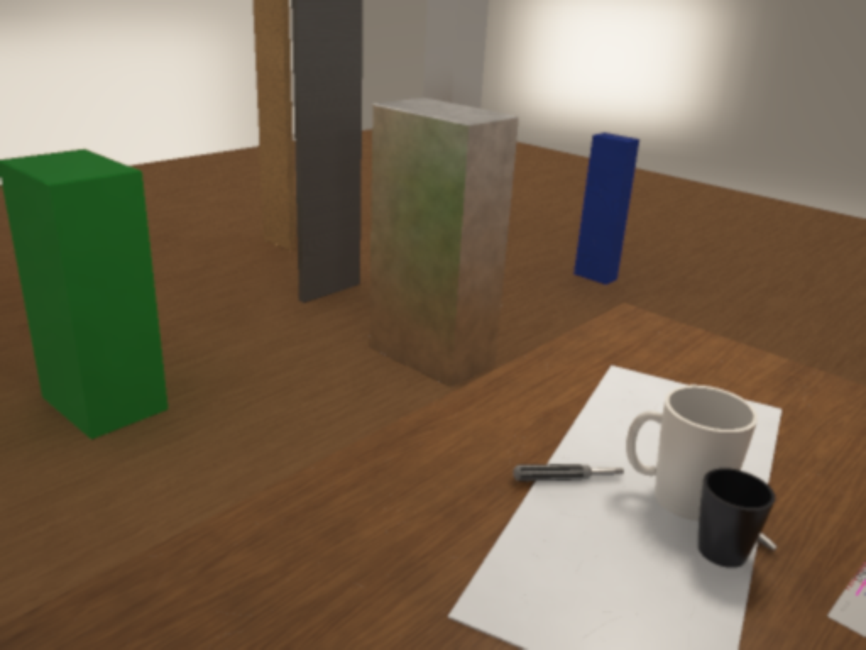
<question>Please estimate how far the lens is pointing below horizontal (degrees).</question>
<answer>25 deg.</answer>
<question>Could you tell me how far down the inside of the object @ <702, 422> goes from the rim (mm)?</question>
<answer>102 millimetres.</answer>
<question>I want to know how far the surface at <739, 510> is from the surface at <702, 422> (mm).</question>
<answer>139 millimetres.</answer>
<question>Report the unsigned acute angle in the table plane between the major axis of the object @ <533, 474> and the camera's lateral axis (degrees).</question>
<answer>6 deg.</answer>
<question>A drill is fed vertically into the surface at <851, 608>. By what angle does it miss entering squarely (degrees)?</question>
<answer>0 deg.</answer>
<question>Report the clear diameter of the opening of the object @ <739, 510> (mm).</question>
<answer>54 millimetres.</answer>
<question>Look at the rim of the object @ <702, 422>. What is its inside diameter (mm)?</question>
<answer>77 millimetres.</answer>
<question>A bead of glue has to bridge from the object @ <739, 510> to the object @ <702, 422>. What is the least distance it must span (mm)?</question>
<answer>5 millimetres.</answer>
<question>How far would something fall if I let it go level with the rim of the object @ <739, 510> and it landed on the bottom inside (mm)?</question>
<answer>67 millimetres.</answer>
